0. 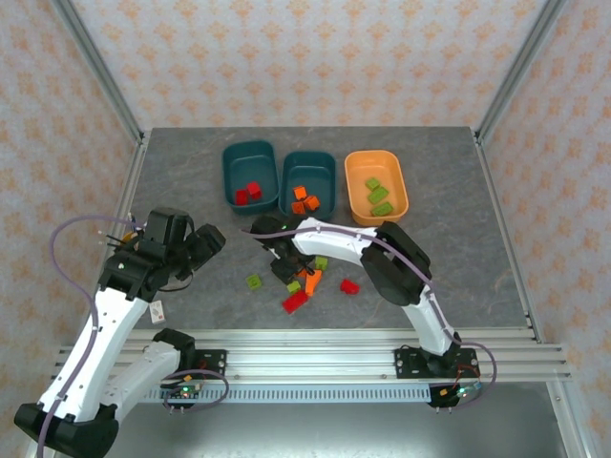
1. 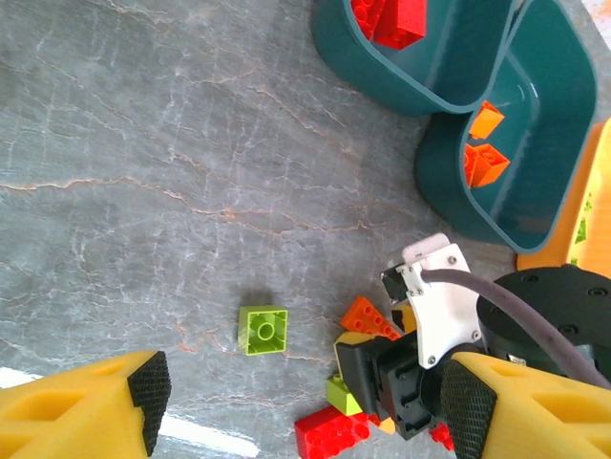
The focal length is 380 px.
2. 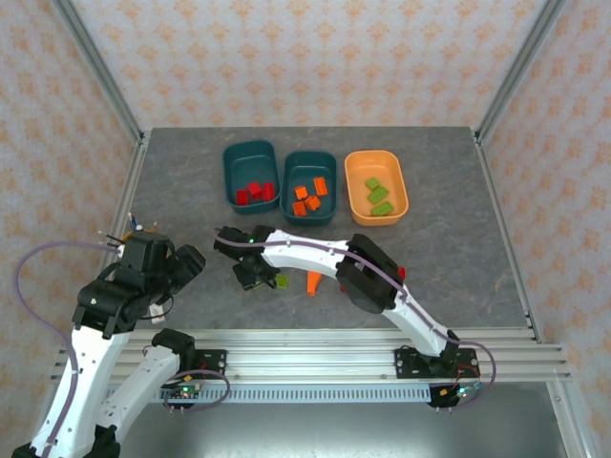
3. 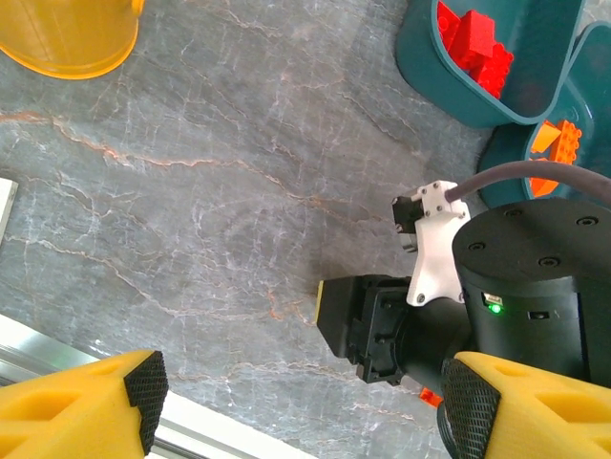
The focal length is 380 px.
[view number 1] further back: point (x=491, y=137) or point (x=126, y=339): Point (x=491, y=137)
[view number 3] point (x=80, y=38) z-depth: 7.9 inches
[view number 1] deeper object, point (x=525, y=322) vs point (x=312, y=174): Point (x=312, y=174)
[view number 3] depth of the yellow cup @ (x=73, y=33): 7.7 inches
